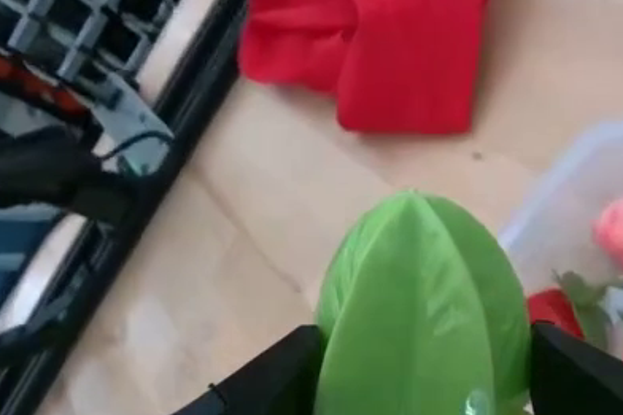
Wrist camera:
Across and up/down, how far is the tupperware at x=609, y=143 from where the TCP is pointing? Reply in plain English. 102 millimetres to the right and 21 millimetres up, then it's aligned.
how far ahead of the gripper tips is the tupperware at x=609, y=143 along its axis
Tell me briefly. Roughly 151 millimetres ahead of the tips.
